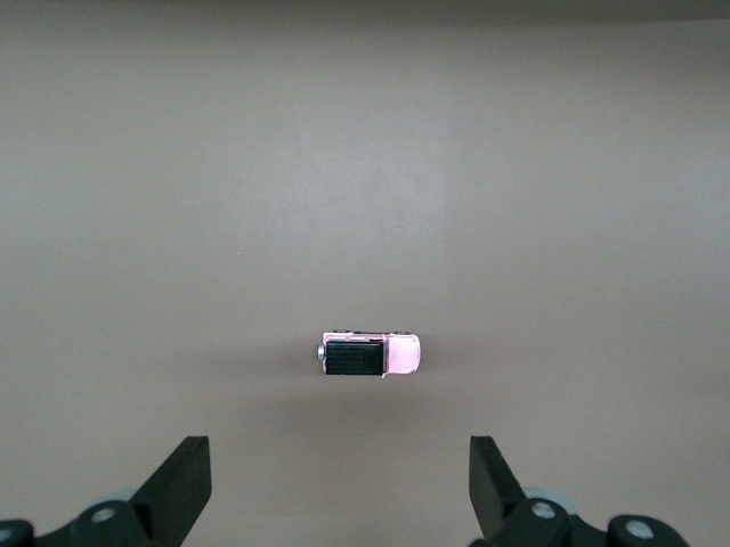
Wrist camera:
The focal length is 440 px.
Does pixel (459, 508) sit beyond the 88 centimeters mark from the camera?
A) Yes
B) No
B) No
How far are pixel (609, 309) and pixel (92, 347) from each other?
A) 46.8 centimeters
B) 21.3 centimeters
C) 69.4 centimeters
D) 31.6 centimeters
C) 69.4 centimeters
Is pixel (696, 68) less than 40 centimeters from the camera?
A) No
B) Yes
A) No
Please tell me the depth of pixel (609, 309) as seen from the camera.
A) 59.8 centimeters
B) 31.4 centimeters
A) 59.8 centimeters
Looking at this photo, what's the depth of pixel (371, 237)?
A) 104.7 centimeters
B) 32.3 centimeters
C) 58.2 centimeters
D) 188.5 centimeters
C) 58.2 centimeters
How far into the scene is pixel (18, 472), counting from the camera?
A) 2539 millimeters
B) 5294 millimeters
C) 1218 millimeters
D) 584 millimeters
D) 584 millimeters
